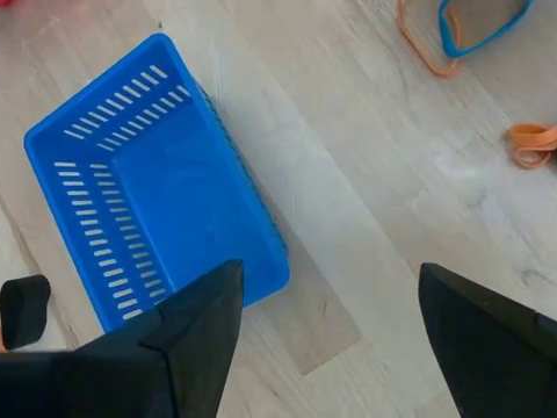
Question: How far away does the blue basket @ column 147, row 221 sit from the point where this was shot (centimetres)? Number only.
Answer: 27.1

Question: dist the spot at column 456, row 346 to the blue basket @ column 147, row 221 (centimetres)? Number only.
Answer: 23.2

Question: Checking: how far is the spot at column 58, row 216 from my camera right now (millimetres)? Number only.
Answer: 224

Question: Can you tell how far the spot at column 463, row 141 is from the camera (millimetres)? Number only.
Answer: 212

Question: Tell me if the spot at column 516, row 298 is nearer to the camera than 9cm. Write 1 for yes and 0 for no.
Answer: 0

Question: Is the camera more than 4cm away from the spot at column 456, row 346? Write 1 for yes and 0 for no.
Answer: 1

